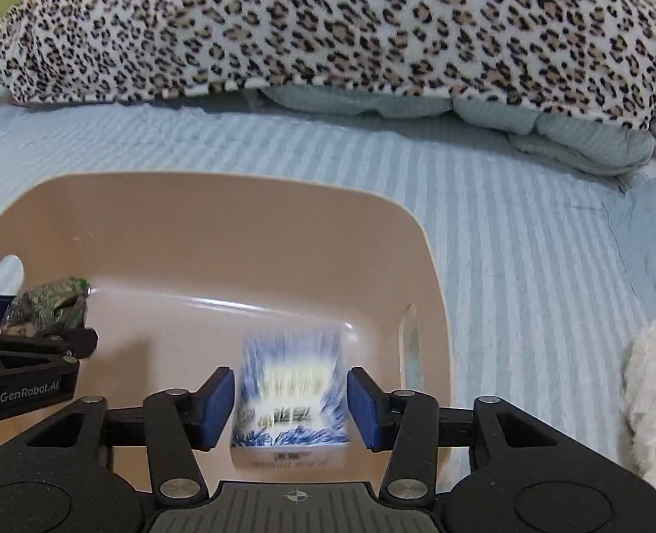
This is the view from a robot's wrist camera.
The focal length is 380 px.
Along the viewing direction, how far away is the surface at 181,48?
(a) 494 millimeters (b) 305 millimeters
(a)
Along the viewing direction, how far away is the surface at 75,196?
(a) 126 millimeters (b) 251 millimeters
(b)
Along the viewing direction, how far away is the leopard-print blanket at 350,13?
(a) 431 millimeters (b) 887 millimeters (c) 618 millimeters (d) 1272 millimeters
(a)
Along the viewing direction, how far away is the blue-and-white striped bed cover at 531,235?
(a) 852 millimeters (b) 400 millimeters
(b)
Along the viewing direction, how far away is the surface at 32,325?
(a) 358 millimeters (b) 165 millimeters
(b)
